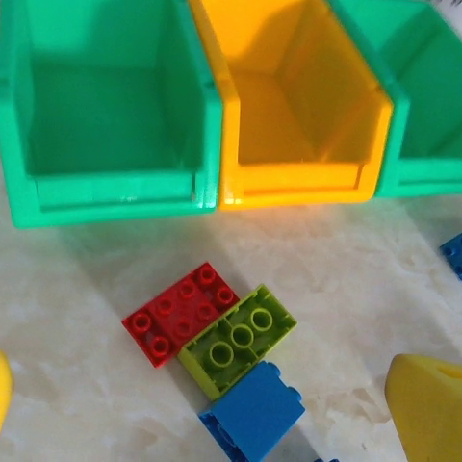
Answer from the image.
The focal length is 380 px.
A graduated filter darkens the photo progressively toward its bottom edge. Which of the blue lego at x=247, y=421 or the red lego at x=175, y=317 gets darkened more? the blue lego
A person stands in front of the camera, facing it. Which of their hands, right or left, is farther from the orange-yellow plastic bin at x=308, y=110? right
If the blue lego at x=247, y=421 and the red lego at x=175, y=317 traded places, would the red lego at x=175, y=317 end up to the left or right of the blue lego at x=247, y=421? right
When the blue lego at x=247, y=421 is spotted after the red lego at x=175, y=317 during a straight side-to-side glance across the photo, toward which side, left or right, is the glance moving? right
